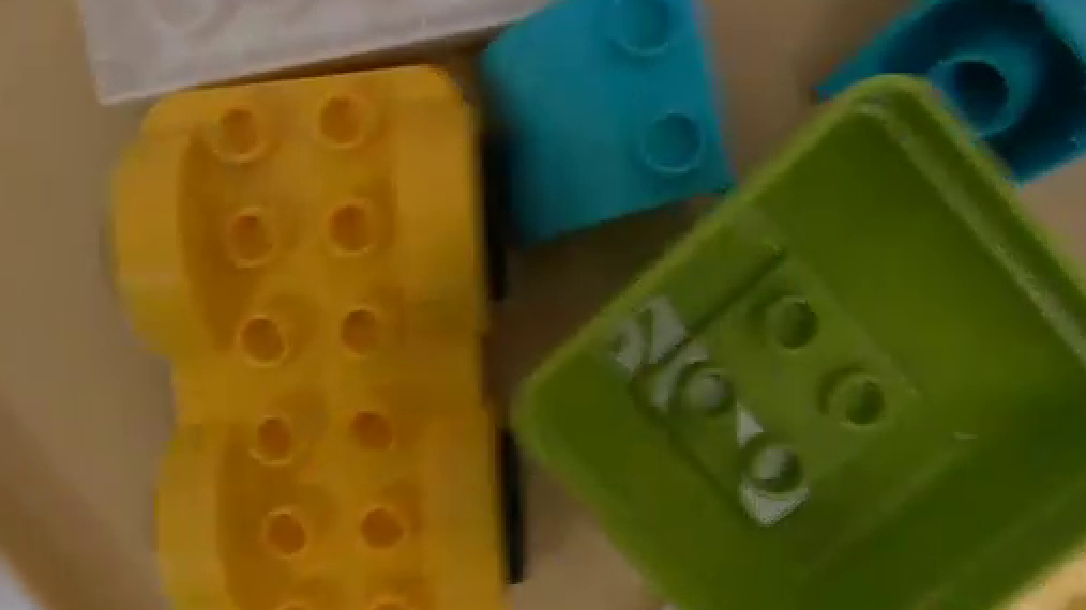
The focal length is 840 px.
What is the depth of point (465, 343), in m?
0.134
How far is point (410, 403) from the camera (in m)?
0.136
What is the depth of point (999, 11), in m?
0.119
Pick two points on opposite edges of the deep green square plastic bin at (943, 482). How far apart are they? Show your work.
Physical size ≈ 6.6 cm
Opposite edges: (662, 589), (1046, 244)
Apparent size = √((1046 − 662)² + (589 − 244)²) = 516 px
